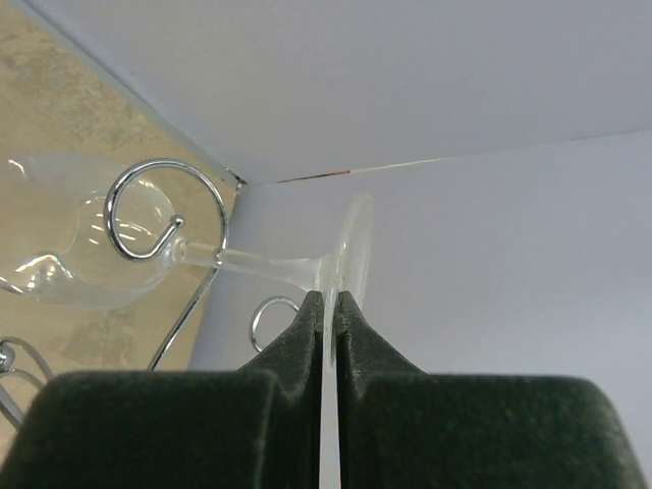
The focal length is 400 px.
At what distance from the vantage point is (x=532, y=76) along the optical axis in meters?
0.436

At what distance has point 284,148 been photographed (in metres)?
0.627

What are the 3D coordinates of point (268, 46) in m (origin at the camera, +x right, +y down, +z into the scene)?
(-0.073, -0.230, 0.449)

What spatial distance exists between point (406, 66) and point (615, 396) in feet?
1.338

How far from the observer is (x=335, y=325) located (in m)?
0.105

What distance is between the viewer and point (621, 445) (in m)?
0.031

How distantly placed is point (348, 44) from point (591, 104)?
288 mm

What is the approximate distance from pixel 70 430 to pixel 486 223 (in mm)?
541

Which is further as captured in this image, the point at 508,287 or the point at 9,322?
the point at 508,287

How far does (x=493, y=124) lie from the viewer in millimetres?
513

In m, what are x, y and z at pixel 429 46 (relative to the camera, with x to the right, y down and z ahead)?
(0.103, -0.217, 0.423)

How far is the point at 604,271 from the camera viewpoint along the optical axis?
43.7cm

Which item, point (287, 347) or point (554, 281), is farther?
point (554, 281)

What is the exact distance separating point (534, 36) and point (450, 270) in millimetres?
274

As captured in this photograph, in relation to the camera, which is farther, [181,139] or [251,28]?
[181,139]

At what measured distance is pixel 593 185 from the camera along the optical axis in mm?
477

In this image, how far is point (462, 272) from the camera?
0.511m
